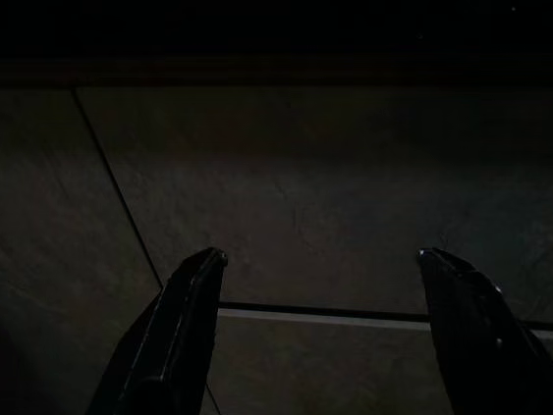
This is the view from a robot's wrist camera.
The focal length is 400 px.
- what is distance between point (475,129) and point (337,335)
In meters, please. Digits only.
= 0.202
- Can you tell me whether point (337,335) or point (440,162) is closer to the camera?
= point (440,162)
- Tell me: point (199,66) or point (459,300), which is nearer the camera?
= point (459,300)
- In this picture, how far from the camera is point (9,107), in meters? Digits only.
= 0.223
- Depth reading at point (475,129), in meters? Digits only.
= 0.186
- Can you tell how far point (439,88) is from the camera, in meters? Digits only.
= 0.176
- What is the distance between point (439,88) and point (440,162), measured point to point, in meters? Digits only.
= 0.040
